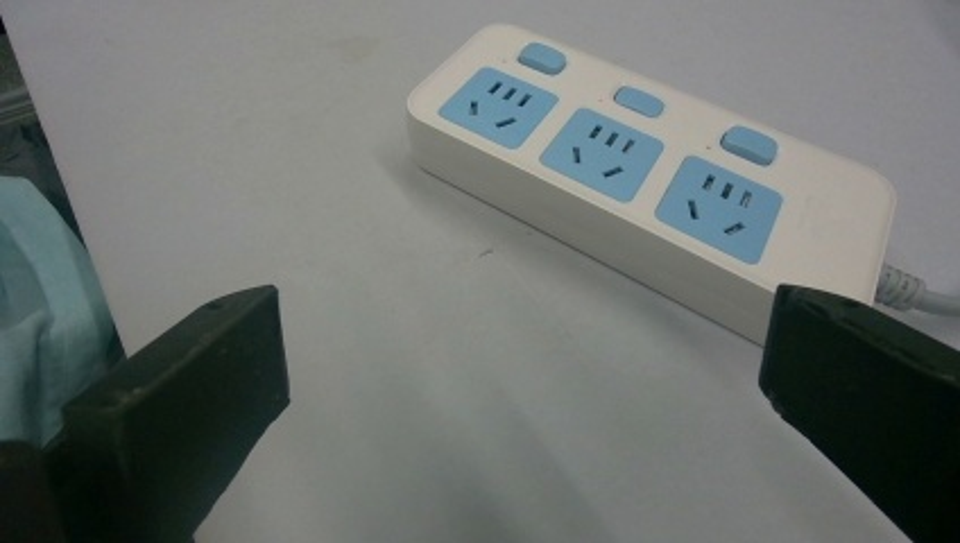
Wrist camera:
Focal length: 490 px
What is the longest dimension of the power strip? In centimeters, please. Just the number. 16.4
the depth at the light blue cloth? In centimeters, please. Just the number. 17.5
